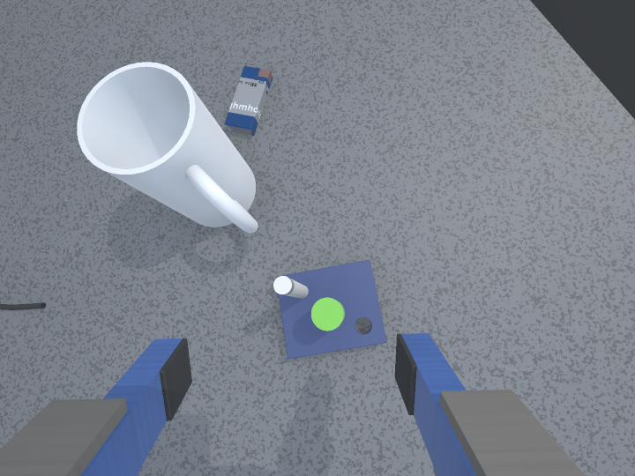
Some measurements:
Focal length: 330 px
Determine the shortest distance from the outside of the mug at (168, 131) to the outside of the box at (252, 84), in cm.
2.2 cm
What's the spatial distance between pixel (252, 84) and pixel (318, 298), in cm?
19.4 cm
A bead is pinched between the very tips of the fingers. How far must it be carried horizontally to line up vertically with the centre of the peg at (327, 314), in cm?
2.1 cm
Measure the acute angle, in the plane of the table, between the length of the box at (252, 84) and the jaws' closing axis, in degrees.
74 deg
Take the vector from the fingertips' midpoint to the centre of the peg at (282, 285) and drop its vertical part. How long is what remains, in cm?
3.5 cm
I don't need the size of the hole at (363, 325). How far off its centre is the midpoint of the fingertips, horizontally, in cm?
3.5 cm
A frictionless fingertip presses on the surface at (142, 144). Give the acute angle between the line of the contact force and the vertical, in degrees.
90 deg
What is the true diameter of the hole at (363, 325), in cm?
1.2 cm
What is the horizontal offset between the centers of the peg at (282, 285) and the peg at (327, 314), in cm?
2.6 cm
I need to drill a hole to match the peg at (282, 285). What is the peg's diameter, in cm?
1.0 cm
